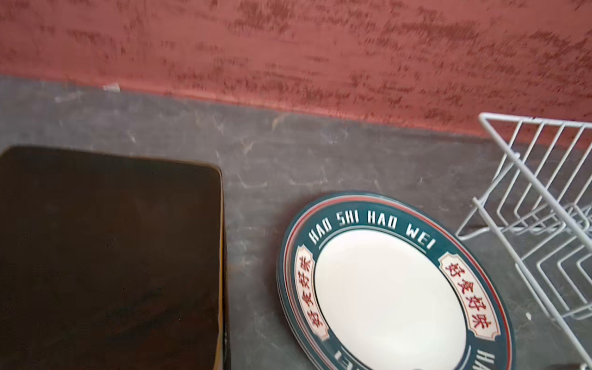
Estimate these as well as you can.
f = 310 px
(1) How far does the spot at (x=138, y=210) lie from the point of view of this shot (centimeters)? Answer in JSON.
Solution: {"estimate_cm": 25.9}
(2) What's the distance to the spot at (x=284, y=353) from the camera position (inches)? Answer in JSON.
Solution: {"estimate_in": 9.4}
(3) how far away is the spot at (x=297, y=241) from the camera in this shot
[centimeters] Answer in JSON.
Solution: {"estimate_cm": 28.0}
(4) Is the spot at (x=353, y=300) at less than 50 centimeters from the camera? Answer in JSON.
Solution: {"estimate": true}
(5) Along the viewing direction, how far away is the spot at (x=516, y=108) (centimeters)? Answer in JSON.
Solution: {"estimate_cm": 56.5}
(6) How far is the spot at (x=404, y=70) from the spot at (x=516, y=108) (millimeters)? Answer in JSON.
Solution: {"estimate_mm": 213}
